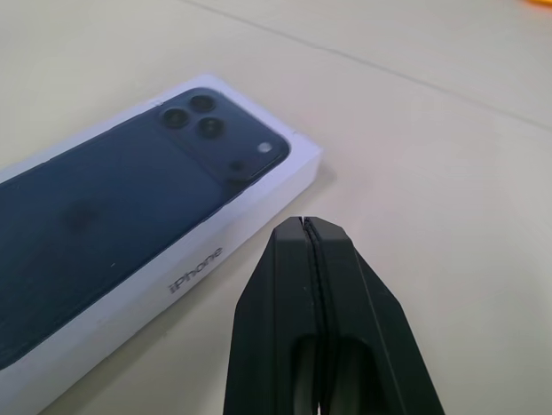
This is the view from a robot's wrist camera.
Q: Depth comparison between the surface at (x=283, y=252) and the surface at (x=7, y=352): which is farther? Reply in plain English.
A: The surface at (x=7, y=352) lies farther out.
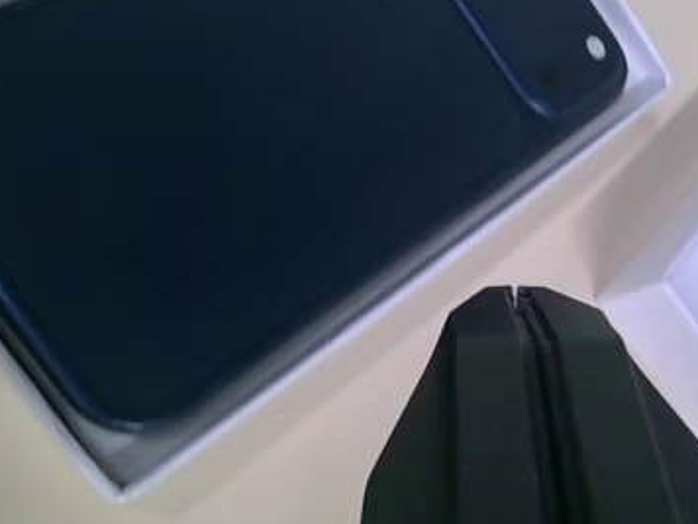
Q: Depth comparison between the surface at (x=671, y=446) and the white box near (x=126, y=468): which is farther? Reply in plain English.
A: The white box near (x=126, y=468) lies farther out.
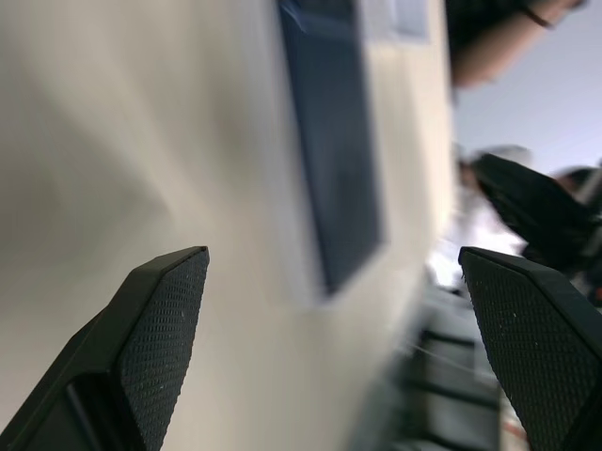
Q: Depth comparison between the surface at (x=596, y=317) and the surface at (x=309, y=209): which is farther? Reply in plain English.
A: The surface at (x=309, y=209) lies farther out.
